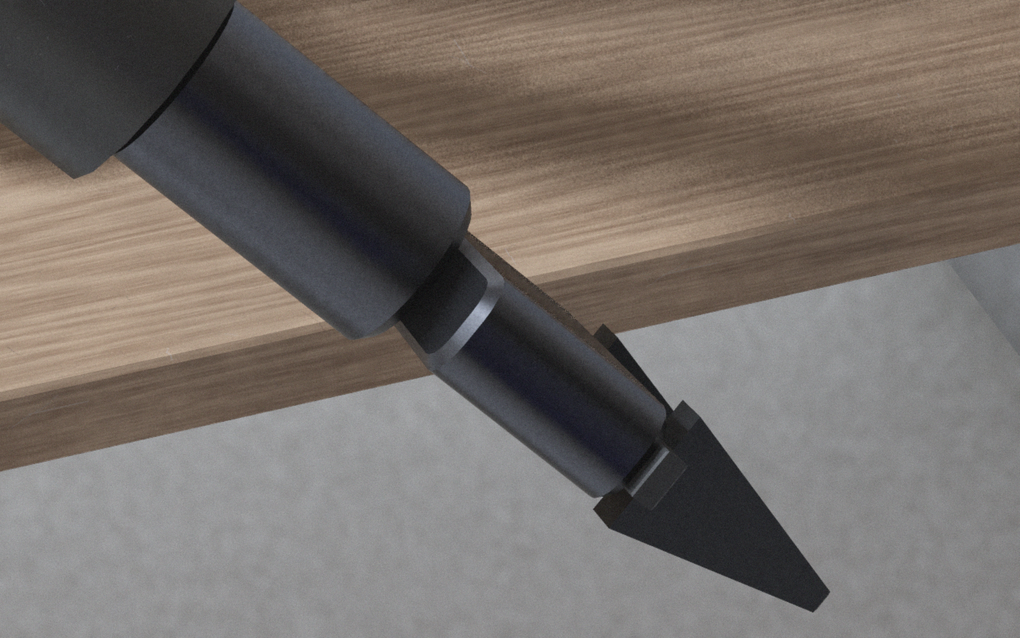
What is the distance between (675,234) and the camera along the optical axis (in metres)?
1.068

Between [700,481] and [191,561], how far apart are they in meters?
1.476

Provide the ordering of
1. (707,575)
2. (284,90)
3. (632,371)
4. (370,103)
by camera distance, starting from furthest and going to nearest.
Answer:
1. (707,575)
2. (370,103)
3. (632,371)
4. (284,90)

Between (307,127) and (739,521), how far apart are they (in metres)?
0.125

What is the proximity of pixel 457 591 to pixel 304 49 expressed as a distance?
3.327ft

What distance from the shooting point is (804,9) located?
3.851 ft

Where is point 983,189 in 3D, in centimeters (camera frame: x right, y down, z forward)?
(15.3, -4.2, 108.9)

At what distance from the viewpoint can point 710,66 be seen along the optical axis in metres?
1.146

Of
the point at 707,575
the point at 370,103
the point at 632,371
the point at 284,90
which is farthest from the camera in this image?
the point at 707,575

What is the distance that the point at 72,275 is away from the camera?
1.058 metres

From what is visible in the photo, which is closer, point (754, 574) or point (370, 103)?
point (754, 574)

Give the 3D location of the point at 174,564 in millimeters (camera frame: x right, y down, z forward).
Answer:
(-215, 157, 2166)

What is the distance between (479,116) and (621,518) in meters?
0.427

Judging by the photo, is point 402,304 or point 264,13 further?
point 264,13

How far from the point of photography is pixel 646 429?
0.699 metres

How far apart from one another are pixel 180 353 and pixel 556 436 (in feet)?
1.139

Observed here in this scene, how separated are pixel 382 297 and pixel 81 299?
34.6 cm

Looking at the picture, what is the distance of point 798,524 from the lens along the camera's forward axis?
218.3 centimetres

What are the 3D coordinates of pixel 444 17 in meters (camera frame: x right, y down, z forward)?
(-0.023, -0.104, 1.175)

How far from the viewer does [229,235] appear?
718 mm

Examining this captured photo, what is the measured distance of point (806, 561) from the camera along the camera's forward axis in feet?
2.400

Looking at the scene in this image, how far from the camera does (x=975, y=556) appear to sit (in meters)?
2.154

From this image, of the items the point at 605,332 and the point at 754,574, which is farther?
the point at 605,332
